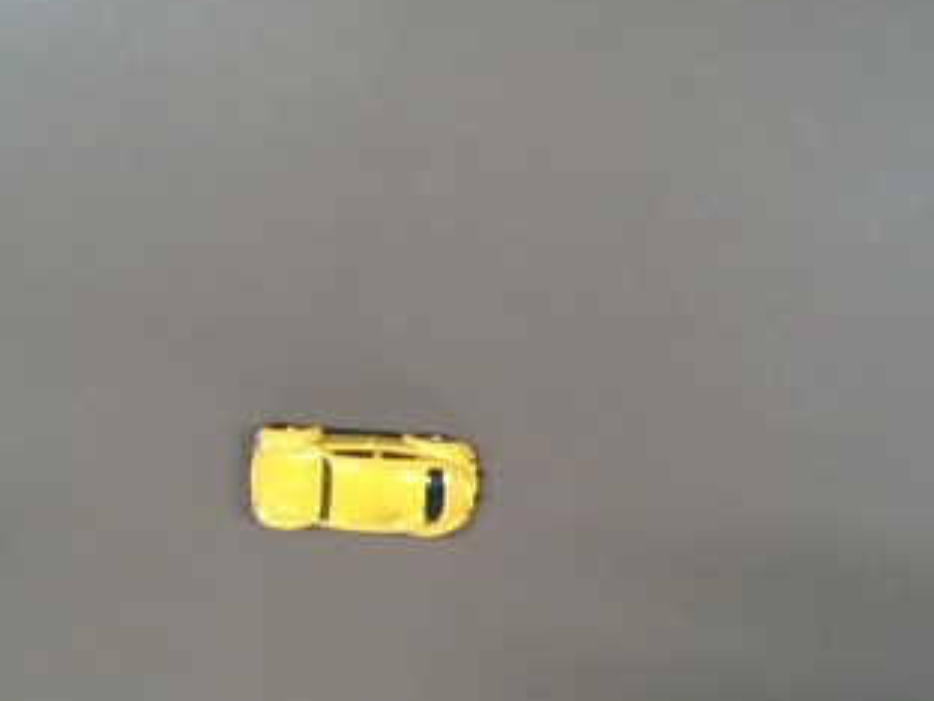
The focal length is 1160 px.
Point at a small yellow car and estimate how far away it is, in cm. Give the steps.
Location: (357, 480)
Opposite edges: (249, 475), (480, 486)
Size in pixels = √((480 − 249)² + (486 − 475)²) = 231 px
Real size ≈ 10.6 cm
Depth = focal length × real size ÷ size in pixels = 1160 × 10.6 ÷ 231 = 53.2 cm
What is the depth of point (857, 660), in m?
0.565
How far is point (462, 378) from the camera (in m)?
0.554
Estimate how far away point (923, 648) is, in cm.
56.4
